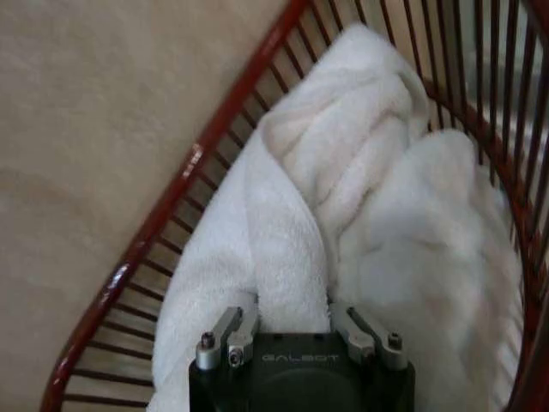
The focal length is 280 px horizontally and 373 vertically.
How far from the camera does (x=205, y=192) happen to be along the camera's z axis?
23.5 centimetres

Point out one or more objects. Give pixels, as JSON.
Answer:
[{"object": "towel", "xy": [343, 232]}]
